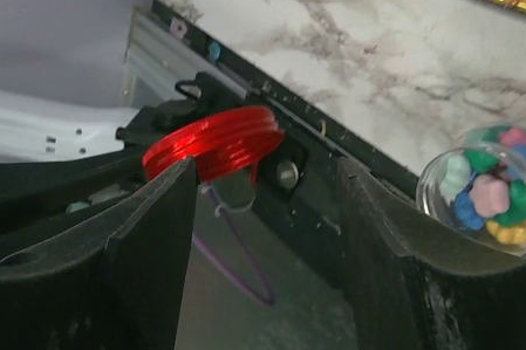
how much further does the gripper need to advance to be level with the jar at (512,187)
About 1.7 inches along the axis.
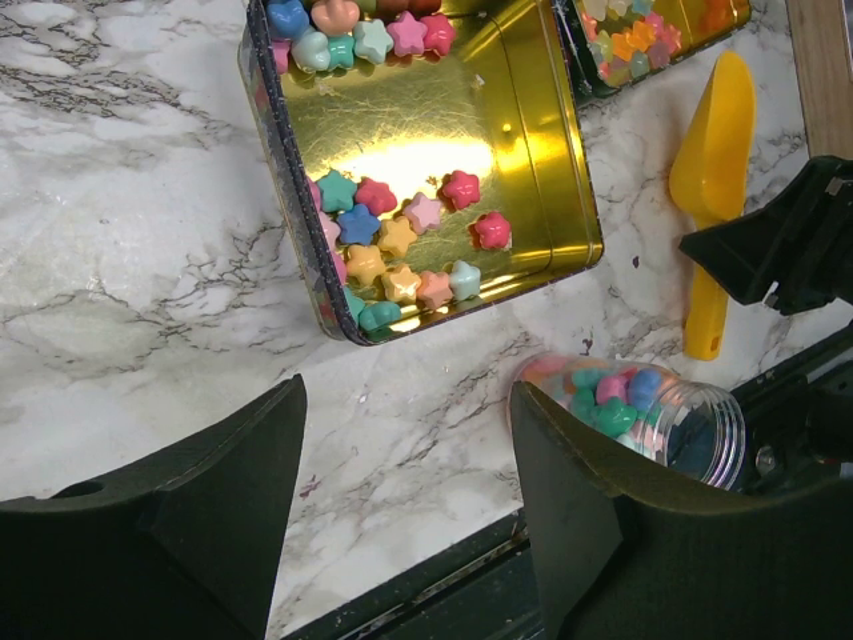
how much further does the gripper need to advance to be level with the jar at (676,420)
About 2.2 inches along the axis.
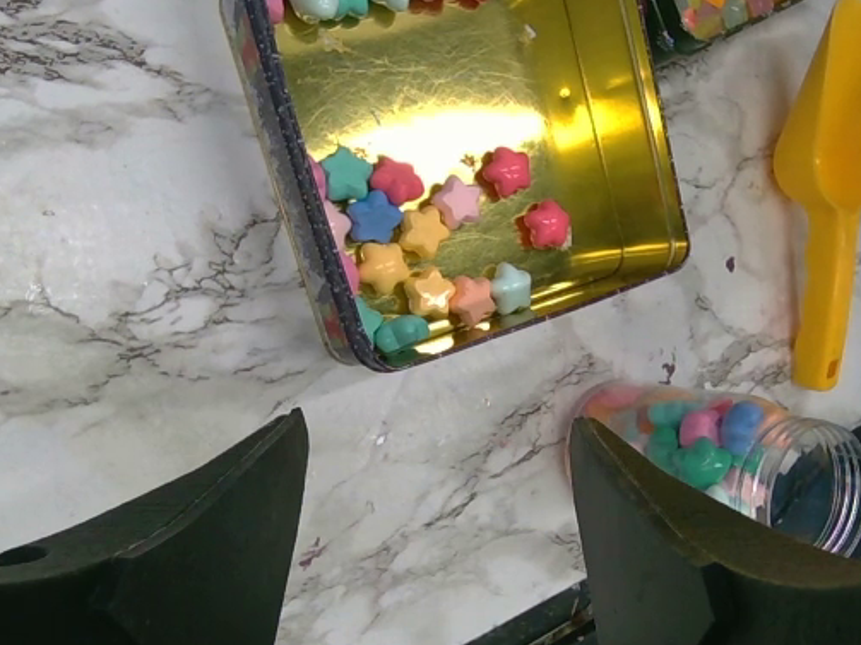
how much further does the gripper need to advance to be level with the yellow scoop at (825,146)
About 9.9 inches along the axis.
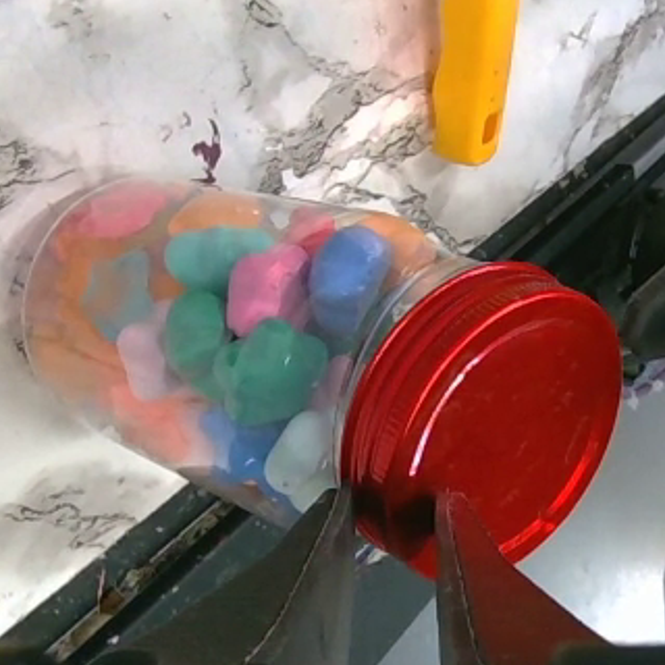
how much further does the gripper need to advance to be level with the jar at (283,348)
About 1.0 inches along the axis.
